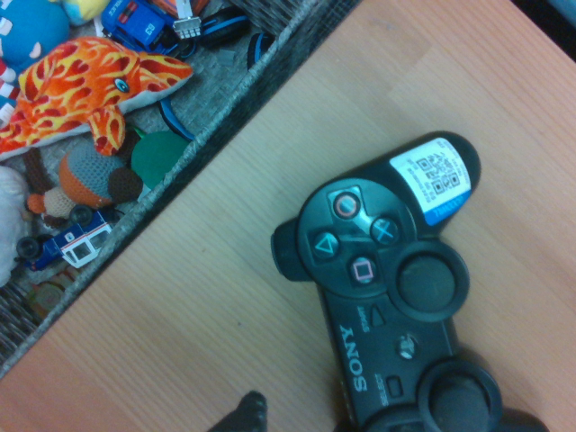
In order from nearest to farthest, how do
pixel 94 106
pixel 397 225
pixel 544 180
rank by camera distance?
pixel 397 225 < pixel 544 180 < pixel 94 106

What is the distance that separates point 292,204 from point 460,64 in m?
0.099

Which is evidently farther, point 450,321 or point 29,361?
point 29,361

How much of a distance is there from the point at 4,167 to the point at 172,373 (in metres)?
0.521

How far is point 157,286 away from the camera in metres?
0.251

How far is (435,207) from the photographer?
211 mm

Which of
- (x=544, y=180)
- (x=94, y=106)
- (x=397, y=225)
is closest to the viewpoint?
(x=397, y=225)

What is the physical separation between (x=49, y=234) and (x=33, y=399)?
0.467 metres

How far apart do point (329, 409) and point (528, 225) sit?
0.402 feet

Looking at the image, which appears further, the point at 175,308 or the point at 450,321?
the point at 175,308

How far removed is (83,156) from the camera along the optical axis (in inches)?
25.57

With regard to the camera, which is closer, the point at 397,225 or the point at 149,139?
the point at 397,225

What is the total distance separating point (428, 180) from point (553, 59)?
0.093 meters

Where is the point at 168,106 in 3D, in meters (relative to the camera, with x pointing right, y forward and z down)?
(-0.148, 0.673, -0.127)

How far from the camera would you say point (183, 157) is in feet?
1.184

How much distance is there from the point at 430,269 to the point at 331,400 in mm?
88

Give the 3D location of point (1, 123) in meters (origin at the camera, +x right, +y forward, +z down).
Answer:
(-0.349, 0.668, -0.105)

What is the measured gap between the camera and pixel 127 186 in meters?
0.646

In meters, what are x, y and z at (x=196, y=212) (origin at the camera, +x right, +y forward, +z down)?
(-0.043, 0.251, 0.001)

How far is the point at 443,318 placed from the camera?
20.1 cm

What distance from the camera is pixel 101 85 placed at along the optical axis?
0.624 metres

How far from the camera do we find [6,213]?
647mm

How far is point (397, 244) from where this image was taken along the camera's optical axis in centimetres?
20.5
